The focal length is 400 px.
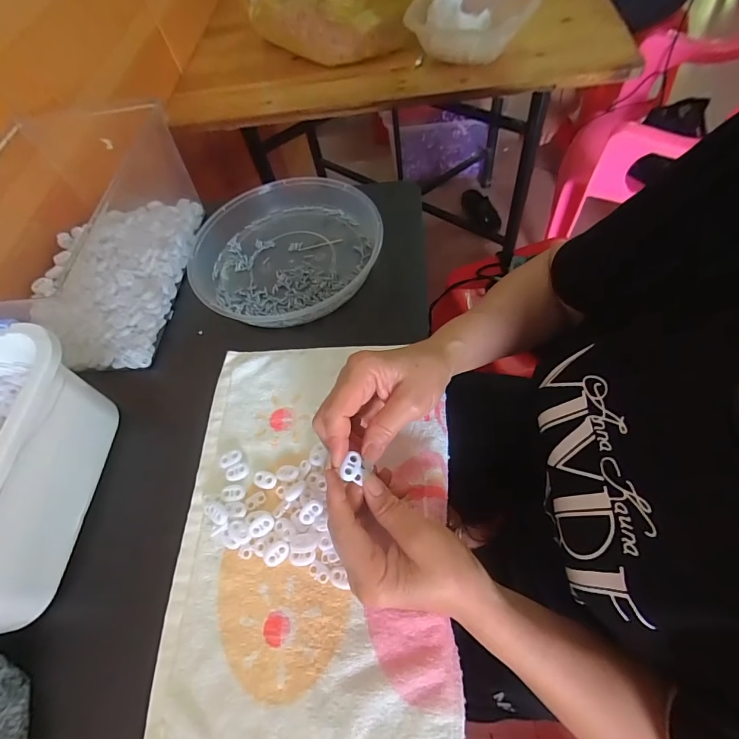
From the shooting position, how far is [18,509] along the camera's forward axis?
317mm

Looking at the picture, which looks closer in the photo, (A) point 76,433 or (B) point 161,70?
(A) point 76,433

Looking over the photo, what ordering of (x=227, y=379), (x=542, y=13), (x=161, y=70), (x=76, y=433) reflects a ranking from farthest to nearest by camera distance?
1. (x=161, y=70)
2. (x=542, y=13)
3. (x=227, y=379)
4. (x=76, y=433)

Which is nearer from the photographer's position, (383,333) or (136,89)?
(383,333)

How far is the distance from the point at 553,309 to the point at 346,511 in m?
0.277

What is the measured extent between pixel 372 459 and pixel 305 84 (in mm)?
802

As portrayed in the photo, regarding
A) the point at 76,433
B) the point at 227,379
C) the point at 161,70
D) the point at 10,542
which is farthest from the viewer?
the point at 161,70

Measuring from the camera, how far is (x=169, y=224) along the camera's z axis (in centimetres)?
53.9

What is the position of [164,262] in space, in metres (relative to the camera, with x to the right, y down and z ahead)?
(-0.257, -0.134, 0.499)

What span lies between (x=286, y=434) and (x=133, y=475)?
0.206m

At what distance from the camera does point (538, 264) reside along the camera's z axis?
0.420 meters

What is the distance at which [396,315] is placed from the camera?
0.853 metres

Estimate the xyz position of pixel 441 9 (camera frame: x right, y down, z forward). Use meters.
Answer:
(0.129, -0.646, 0.714)

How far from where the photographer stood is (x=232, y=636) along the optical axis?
31.1cm

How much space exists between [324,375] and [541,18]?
806 mm

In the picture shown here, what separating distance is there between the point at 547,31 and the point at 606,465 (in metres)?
0.861

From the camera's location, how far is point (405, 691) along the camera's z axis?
27.9 centimetres

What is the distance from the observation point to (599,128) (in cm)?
123.8

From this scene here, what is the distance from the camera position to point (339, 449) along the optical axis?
29.3 centimetres

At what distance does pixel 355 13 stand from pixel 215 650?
973 mm

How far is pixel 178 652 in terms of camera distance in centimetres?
31.1

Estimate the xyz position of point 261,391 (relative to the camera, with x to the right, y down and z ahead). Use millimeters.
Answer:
(-113, 23, 418)

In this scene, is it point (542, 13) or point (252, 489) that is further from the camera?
point (542, 13)
